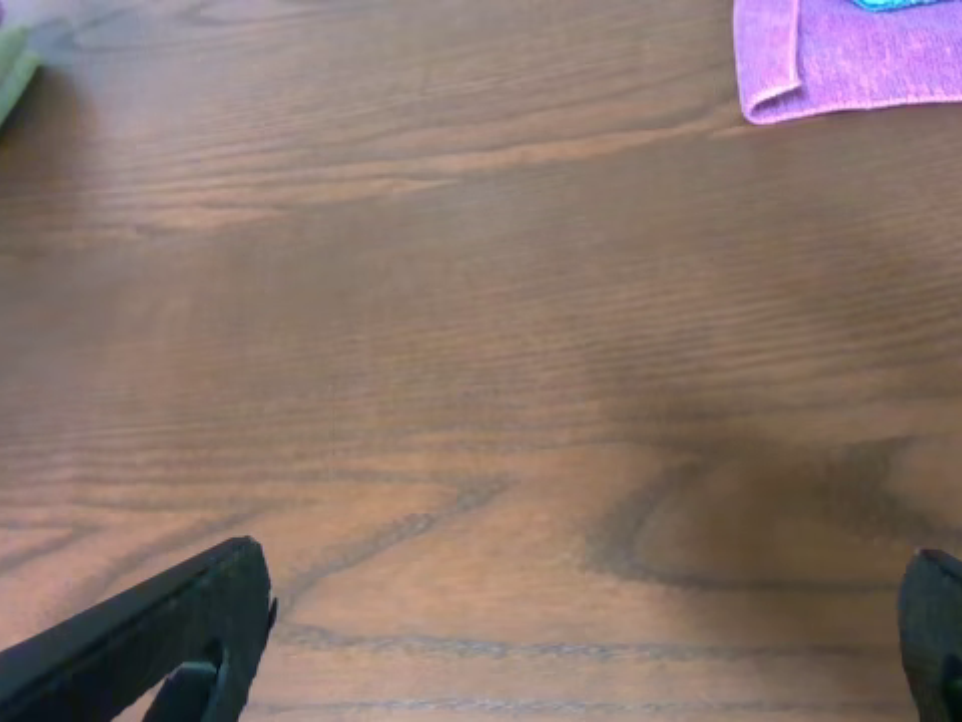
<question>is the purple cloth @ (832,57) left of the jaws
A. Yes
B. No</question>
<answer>B</answer>
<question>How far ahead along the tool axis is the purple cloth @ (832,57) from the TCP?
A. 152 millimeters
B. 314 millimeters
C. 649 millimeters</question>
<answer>B</answer>
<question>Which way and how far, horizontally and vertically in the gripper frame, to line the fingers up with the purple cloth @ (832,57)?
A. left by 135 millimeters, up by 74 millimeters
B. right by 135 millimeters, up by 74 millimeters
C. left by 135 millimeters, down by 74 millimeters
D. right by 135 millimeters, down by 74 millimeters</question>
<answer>B</answer>
